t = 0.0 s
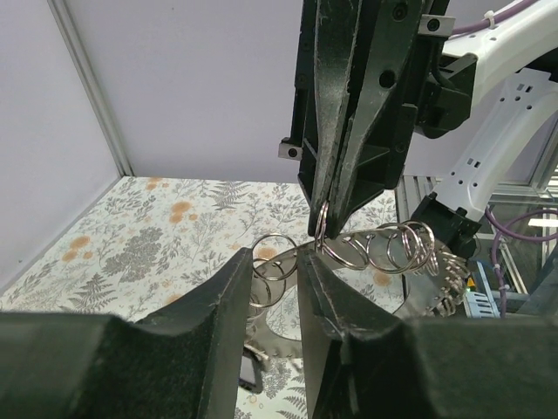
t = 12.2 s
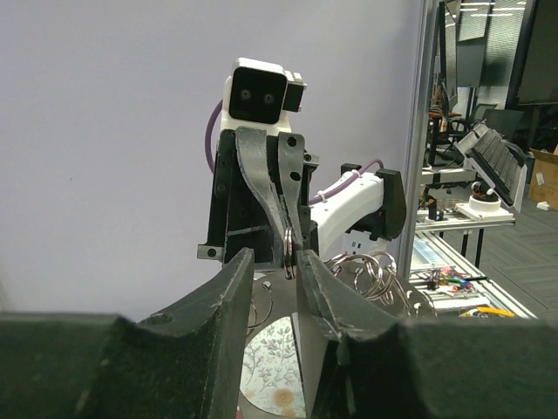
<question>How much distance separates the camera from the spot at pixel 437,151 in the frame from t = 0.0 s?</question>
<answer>Depth: 77.0 cm.</answer>
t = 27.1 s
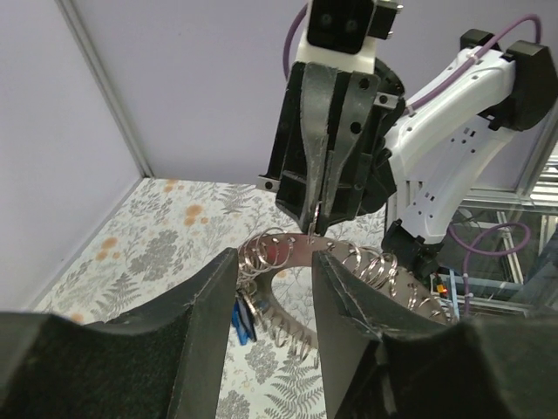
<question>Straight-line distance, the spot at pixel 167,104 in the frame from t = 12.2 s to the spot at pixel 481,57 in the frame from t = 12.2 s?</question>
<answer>My estimate is 497.2 cm.</answer>
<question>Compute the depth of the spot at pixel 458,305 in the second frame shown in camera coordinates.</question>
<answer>The depth is 88.0 cm.</answer>
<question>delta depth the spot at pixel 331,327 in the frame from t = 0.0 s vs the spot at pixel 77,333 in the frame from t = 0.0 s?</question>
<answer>Around 3.4 cm, I think.</answer>
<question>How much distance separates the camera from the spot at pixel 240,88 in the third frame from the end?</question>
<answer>About 75.7 cm.</answer>
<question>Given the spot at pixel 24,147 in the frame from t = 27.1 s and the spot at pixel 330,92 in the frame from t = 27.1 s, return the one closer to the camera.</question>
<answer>The spot at pixel 330,92 in the frame from t = 27.1 s, by the look of it.</answer>
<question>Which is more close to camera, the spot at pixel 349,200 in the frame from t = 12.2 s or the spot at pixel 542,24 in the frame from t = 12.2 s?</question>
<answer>That would be the spot at pixel 349,200 in the frame from t = 12.2 s.</answer>
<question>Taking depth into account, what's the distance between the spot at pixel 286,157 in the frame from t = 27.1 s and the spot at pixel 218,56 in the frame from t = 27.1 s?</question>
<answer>Best guess: 62.7 cm.</answer>
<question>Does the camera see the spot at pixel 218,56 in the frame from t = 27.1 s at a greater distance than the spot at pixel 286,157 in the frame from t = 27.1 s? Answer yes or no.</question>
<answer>Yes.</answer>
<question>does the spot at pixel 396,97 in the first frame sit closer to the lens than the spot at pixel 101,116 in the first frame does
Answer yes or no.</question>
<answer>Yes.</answer>
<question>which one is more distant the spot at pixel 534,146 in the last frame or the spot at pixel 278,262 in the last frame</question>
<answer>The spot at pixel 534,146 in the last frame.</answer>
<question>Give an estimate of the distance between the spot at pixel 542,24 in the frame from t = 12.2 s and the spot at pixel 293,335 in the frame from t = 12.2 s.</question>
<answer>They're about 524.7 cm apart.</answer>
